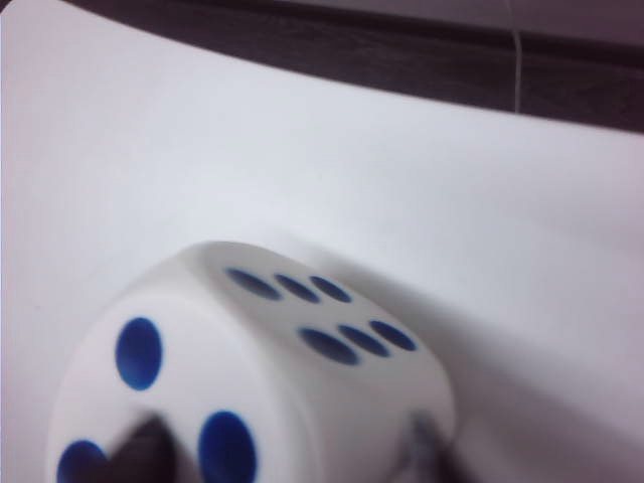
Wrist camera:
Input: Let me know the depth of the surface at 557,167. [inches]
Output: The surface at 557,167 is at a depth of 5.9 in.
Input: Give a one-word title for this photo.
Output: Die
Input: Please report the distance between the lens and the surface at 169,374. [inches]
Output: The surface at 169,374 appears at a camera distance of 3.8 in.
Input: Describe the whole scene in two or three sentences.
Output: A large white die with rounded edges and dark blue dots sits on a smooth white surface, seen up close. Blurry dark shapes appear at the bottom edge of the view. Behind the white surface is a dark strip with a thin pale cord hanging in front of it.
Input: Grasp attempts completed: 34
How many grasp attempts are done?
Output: 34 grasp attempts have been completed.
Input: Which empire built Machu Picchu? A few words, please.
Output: The Inca Empire
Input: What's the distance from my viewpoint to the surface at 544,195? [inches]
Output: Along the camera's viewing axis, the surface at 544,195 is 5.9 in out.
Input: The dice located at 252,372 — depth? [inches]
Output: From the viewpoint of this photo, the dice located at 252,372 is 3.5 in away.
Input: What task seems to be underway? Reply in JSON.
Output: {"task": "grasping or handling a die"}
